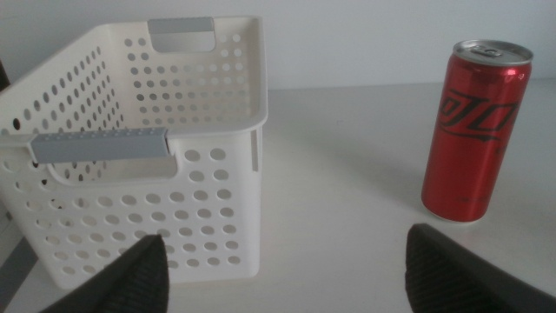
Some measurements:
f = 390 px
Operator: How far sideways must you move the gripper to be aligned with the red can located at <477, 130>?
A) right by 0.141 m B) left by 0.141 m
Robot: A
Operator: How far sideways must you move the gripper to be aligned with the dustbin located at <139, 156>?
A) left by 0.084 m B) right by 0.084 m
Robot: A
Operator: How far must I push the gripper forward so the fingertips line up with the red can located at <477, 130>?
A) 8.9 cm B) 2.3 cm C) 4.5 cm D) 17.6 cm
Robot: D
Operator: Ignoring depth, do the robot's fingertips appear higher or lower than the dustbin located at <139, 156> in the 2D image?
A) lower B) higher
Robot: A
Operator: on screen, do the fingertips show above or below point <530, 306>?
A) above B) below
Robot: A
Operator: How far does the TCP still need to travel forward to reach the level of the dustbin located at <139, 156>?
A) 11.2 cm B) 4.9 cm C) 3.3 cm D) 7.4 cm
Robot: A
